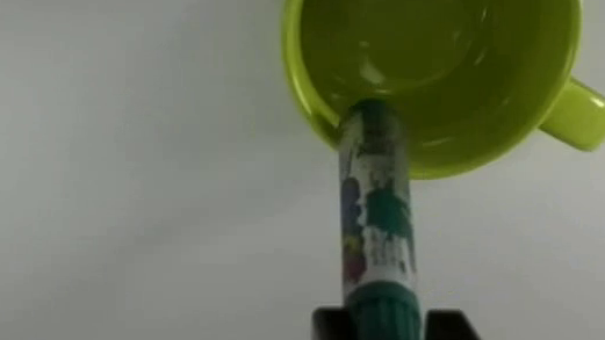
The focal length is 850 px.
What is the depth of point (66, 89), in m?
0.352
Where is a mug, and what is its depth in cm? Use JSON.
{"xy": [436, 0], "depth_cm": 32.7}
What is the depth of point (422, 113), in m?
0.317
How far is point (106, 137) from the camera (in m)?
0.361
